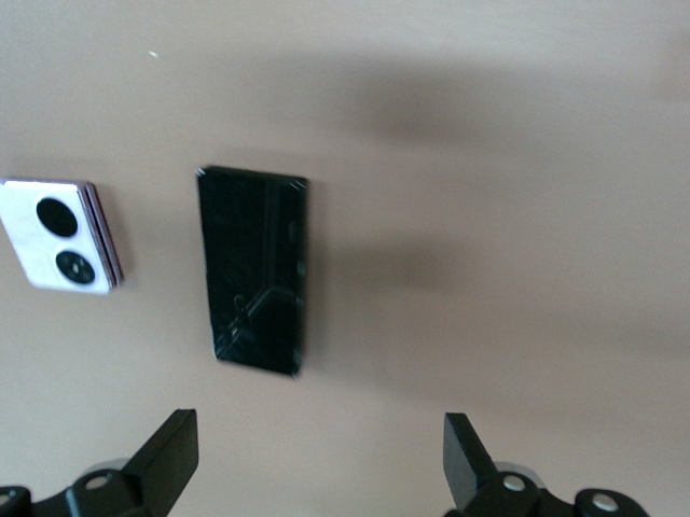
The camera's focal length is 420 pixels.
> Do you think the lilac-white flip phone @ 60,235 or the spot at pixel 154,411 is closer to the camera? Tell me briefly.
The closer one is the lilac-white flip phone @ 60,235.
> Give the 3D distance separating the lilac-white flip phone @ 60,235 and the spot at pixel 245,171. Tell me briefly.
Estimated: 15.8 centimeters.
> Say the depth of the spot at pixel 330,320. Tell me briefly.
30.9 centimeters.
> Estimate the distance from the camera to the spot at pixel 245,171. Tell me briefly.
Roughly 26.2 centimeters.
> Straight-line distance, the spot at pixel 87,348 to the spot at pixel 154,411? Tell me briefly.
Around 8.7 centimeters, point to point.
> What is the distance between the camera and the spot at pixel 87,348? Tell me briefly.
The spot at pixel 87,348 sits about 38.1 centimeters away.
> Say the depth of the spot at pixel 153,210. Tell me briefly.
It's about 29.5 centimeters away.
